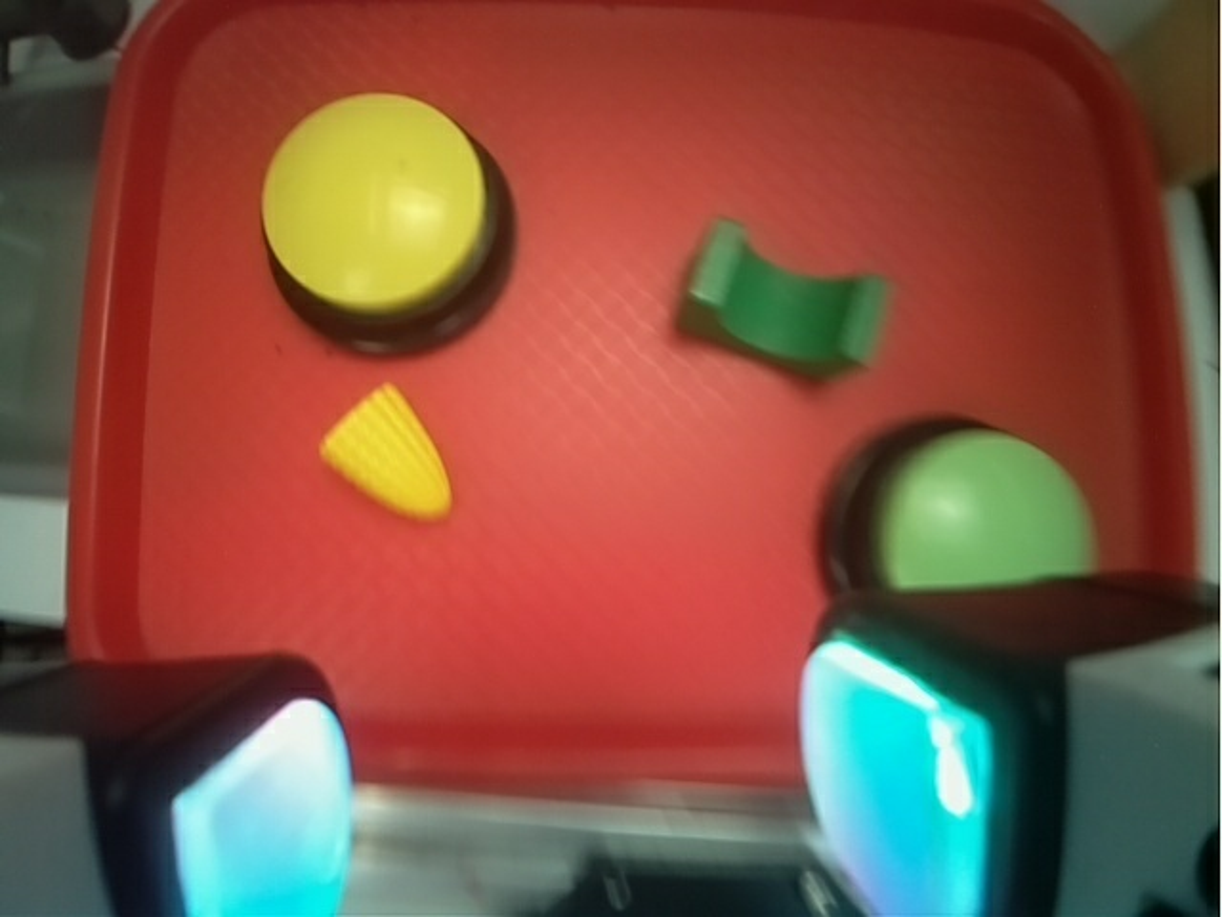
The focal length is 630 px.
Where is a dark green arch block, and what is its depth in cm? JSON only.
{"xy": [787, 318], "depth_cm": 20.7}
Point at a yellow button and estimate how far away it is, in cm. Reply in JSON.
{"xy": [379, 201], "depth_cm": 18.8}
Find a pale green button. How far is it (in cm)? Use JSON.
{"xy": [984, 514], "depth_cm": 18.0}
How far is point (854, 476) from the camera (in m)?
0.21
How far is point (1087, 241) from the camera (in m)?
0.23
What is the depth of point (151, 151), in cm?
21.8
